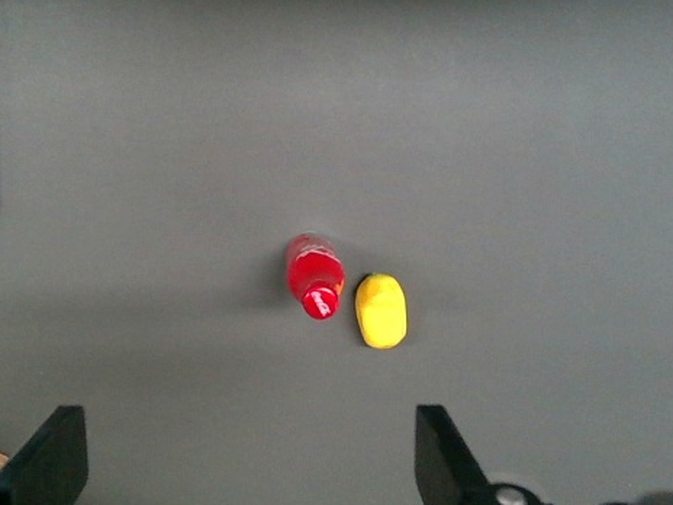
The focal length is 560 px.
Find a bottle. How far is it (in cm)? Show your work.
Pixel: (312, 266)
Opposite edges: (287, 278), (343, 275)
Apparent span = sqrt((343 - 287)^2 + (278 - 275)^2) = 56 px
True span: about 4.8 cm
Depth = focal length * true span / apparent span = 560 * 4.8 / 56 = 48.0 cm
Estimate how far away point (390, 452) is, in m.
0.64
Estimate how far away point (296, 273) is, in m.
0.47
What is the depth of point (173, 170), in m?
0.59
